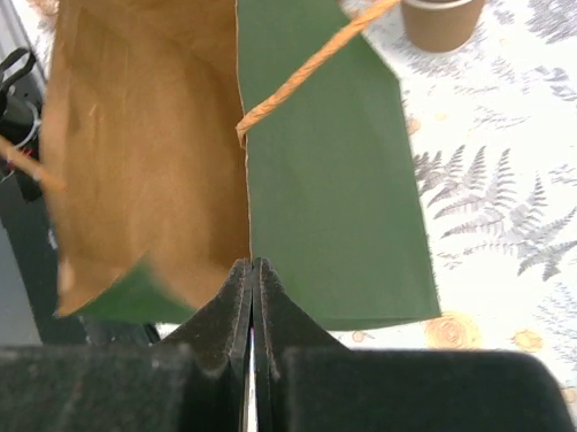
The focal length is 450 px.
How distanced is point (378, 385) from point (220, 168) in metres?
0.284

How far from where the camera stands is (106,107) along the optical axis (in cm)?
25.3

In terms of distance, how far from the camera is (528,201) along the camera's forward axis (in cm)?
39.9

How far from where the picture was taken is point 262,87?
0.617 ft

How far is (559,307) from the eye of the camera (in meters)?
0.373

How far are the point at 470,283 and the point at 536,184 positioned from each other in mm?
103

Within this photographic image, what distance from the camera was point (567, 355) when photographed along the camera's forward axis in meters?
0.363

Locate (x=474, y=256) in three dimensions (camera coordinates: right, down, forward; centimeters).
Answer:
(15.9, 3.5, 39.8)

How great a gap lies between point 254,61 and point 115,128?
11.0 centimetres

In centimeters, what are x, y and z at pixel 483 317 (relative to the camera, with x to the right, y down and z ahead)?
(16.0, 8.4, 38.4)

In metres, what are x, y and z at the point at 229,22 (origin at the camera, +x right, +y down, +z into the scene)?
(-0.040, -0.131, 0.300)

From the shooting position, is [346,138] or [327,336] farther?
[346,138]

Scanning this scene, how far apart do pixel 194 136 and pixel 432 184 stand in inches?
9.11

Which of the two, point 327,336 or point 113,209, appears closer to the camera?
point 327,336

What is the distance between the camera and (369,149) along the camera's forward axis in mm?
281

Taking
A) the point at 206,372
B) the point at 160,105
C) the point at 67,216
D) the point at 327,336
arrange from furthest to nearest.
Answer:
1. the point at 160,105
2. the point at 67,216
3. the point at 327,336
4. the point at 206,372

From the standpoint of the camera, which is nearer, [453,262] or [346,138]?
[346,138]

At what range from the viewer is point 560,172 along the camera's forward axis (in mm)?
400

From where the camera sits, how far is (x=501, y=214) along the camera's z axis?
1.319ft

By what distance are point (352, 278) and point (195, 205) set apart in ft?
0.369

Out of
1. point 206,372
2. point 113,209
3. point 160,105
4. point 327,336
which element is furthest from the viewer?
point 160,105

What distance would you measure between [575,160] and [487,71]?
0.370ft

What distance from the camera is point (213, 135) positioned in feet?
1.031
